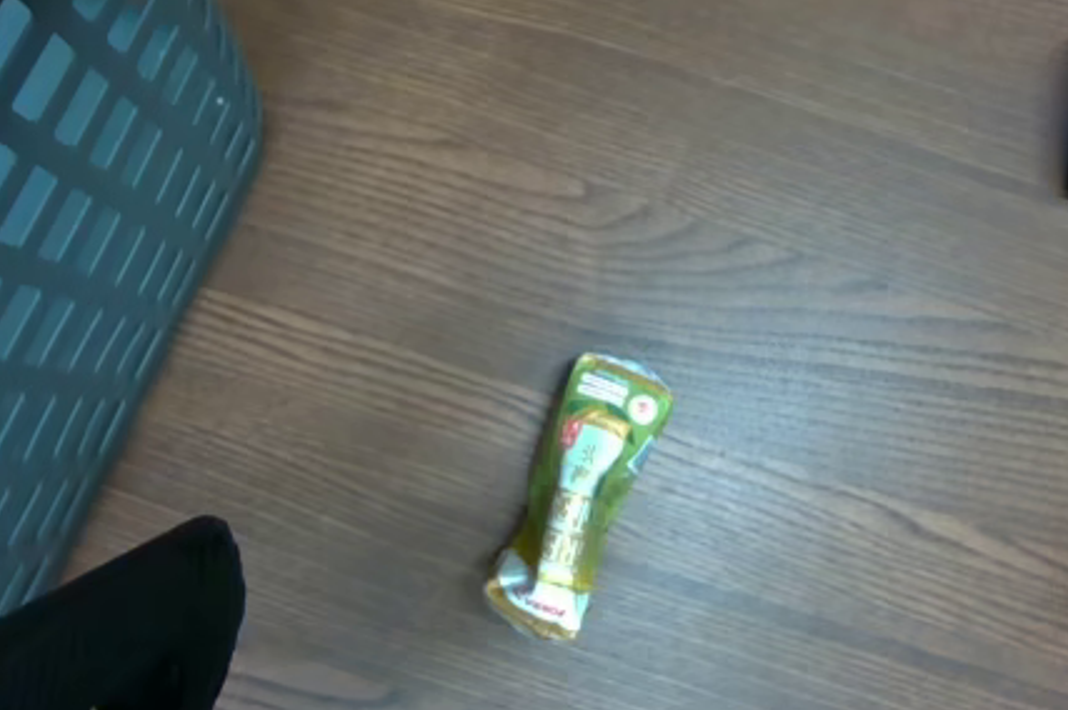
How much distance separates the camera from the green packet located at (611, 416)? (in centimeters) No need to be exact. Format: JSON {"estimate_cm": 40}
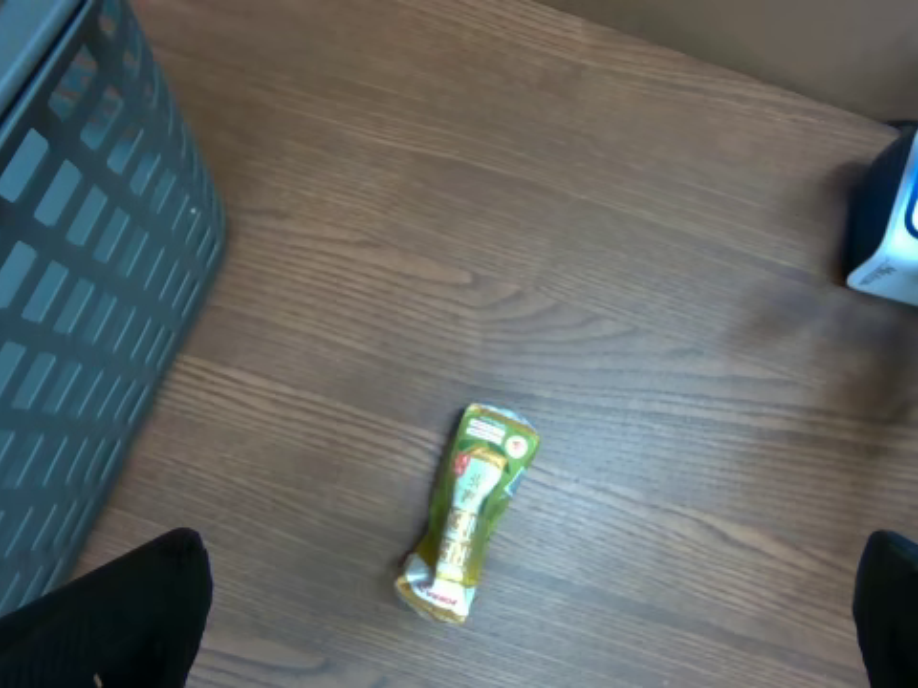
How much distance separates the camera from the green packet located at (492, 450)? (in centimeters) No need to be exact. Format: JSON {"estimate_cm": 40}
